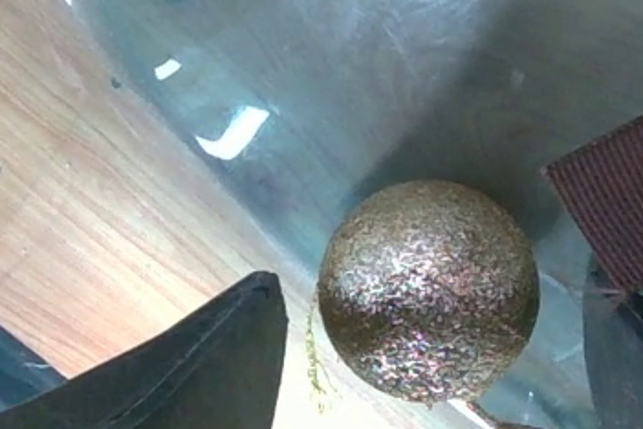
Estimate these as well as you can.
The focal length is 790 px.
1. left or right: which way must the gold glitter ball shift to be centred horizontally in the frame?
left
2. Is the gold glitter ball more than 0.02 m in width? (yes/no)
yes
